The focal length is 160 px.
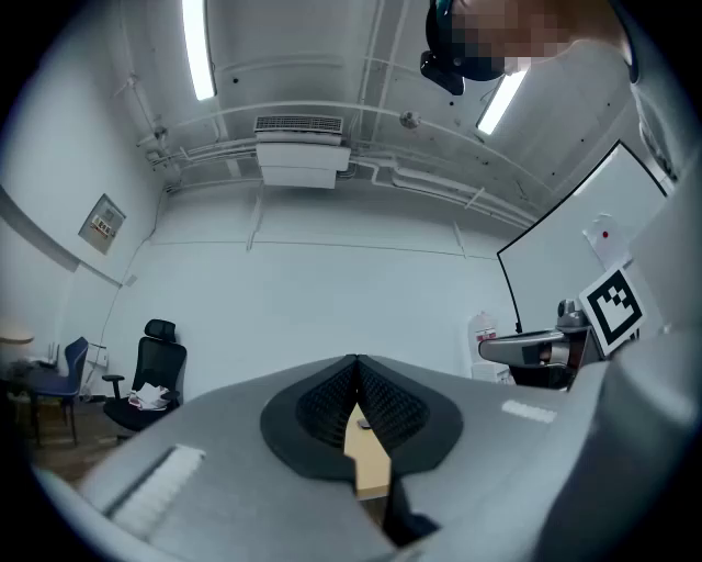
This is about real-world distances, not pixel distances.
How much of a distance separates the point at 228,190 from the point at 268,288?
159.6 centimetres

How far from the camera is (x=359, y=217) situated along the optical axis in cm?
184.3

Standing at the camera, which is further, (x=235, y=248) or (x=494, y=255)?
(x=494, y=255)

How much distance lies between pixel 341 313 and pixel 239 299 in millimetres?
905

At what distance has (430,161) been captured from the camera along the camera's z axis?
1.682 metres

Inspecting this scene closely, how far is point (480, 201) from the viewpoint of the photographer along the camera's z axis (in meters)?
1.763

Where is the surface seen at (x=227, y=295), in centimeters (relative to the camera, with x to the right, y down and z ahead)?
(-110.9, 15.6, 126.4)

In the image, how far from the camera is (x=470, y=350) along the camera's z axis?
55.04 inches

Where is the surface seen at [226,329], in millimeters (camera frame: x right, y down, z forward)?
(-1049, 431, 1153)

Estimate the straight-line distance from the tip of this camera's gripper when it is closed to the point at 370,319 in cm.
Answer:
132.4

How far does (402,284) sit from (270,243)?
4.491 feet

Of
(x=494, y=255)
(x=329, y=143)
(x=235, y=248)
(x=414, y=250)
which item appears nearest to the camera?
(x=329, y=143)

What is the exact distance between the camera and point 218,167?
1.534 m

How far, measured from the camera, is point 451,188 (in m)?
1.703

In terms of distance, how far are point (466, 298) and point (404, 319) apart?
2.821 ft

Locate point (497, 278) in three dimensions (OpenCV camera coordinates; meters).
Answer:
(2.011, -0.001, 1.860)

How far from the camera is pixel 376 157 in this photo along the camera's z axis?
149.3 centimetres

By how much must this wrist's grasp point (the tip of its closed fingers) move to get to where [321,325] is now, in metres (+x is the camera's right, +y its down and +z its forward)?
(-0.256, 0.332, 1.199)

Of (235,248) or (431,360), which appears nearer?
(431,360)

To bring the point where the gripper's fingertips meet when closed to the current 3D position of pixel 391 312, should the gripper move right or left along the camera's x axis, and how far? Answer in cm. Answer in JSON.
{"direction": "right", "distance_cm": 34.0}

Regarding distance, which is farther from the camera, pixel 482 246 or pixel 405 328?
pixel 482 246

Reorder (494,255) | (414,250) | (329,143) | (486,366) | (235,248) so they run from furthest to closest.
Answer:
(494,255)
(414,250)
(235,248)
(329,143)
(486,366)

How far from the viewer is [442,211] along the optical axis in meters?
2.179

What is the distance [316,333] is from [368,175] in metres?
2.035

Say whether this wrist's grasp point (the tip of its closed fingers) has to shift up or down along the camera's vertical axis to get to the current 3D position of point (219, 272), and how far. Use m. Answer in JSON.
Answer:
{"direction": "up", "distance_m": 0.107}

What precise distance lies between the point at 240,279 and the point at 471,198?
9.091 feet

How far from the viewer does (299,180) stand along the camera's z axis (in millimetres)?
1605
